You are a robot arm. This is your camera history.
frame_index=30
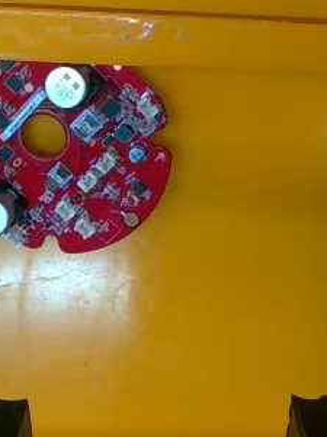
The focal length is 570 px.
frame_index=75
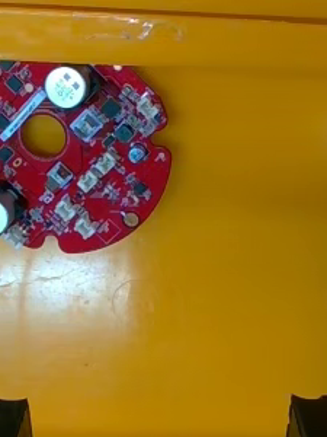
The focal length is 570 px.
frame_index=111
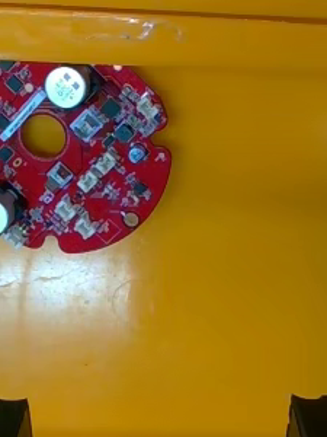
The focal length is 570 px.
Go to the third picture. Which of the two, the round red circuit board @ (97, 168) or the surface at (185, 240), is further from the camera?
the surface at (185, 240)
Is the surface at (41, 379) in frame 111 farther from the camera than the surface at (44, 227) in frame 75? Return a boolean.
true
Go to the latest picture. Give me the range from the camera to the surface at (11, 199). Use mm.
233 mm
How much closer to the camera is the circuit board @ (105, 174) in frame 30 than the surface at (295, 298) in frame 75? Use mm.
53 mm
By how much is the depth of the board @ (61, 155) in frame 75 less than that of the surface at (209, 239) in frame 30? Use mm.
36 mm
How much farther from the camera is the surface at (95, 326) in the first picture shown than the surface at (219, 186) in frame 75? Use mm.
41 mm
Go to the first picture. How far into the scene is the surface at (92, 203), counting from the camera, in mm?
238 mm
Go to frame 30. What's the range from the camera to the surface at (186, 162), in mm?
246 mm
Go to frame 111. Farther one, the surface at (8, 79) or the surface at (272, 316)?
the surface at (272, 316)
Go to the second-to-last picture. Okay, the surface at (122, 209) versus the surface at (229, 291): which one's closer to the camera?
the surface at (122, 209)
